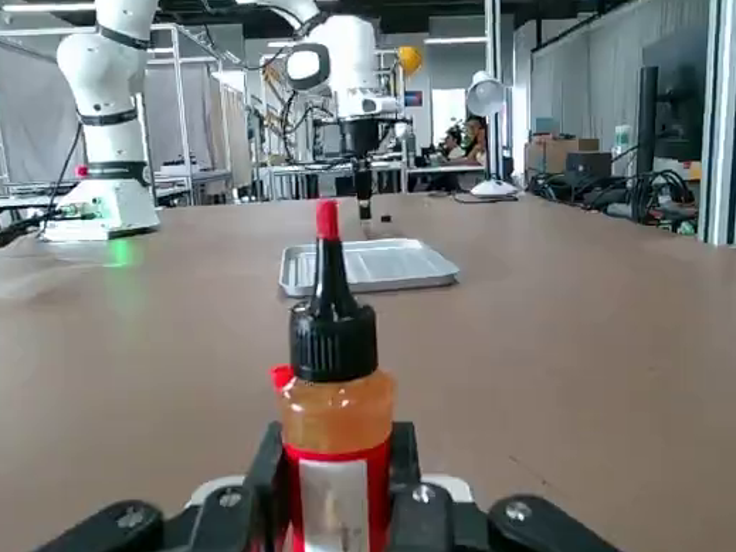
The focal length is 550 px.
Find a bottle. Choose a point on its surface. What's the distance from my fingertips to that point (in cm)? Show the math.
Where the fingertips would meet: pixel (344, 444), depth ≈ 15.6 cm
Bottle: pixel (336, 395), depth ≈ 12.6 cm
Ahead = object depth - fingertip depth = 12.6 - 15.6 = -3.0 cm
Right of the fingertips ≈ 0.0 cm
Down from the fingertips ≈ -2.2 cm
Total distance = √(ahead² + right² + down²) = √((-3.0)² + 0.0² + (-2.2)²) = 3.7 cm
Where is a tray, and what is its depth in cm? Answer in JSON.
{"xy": [396, 263], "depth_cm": 70.1}
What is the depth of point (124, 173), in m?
1.128
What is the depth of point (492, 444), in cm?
27.6
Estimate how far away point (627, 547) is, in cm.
20.1
